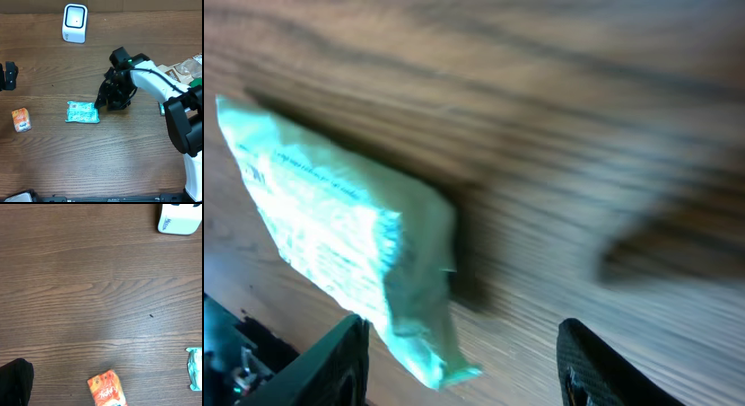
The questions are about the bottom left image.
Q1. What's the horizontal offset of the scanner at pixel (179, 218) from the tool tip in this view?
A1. Right: 13.1 cm

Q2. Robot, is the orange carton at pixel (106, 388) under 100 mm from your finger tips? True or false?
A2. False

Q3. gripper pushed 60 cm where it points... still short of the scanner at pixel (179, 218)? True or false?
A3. False

